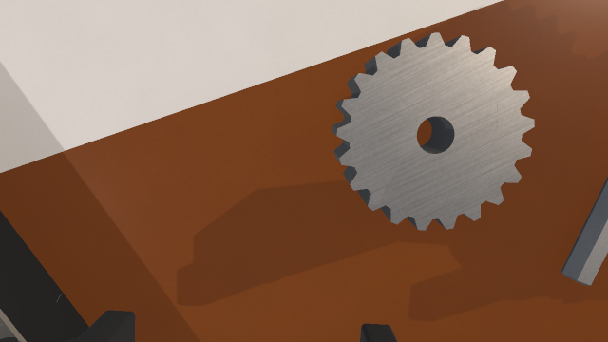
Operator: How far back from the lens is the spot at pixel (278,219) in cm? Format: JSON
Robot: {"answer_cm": 13.1}
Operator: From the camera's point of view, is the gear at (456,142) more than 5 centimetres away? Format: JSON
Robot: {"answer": true}
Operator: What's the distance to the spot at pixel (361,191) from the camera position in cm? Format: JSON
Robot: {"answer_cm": 12.5}
